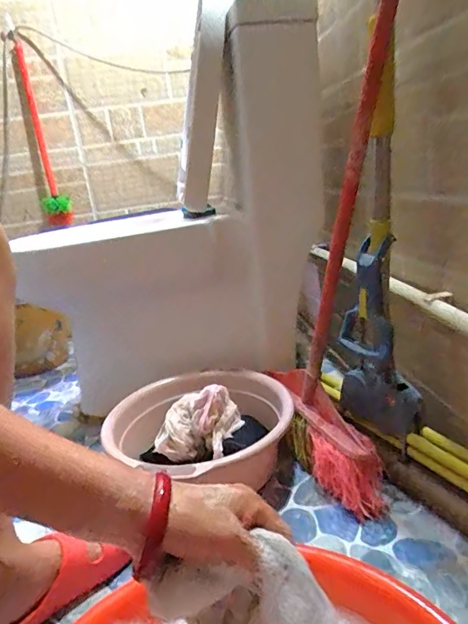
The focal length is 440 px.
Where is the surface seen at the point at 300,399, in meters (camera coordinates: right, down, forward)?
(0.110, 0.146, 0.730)

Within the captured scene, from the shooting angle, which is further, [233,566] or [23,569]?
[23,569]

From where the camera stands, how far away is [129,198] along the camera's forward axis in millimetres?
1348

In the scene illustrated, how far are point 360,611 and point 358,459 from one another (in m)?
0.234

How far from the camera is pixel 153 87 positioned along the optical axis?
4.199ft

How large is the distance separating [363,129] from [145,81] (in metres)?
0.901

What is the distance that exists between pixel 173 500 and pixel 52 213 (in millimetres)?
1222

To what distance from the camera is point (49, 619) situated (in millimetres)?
509

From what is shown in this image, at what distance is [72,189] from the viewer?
4.459 feet

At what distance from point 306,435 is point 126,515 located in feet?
1.420

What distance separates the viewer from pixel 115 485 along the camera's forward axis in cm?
31.0

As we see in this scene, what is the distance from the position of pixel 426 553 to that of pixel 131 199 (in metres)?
1.173

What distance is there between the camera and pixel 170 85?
4.150 feet

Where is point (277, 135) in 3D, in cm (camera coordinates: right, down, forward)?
(9.6, -38.5, 95.7)

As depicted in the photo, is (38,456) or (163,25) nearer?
(38,456)

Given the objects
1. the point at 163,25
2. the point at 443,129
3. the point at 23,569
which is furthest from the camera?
the point at 163,25

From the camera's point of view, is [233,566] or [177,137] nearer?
[233,566]

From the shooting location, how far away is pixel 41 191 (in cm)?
133.6

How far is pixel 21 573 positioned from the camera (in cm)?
47.6

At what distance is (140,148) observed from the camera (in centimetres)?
133.9

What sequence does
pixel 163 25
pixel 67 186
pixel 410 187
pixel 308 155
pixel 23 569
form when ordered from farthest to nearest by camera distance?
pixel 67 186
pixel 163 25
pixel 308 155
pixel 410 187
pixel 23 569

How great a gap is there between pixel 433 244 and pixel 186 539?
20.95 inches

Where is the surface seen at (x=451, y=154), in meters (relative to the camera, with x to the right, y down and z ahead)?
(0.292, -0.211, 0.587)
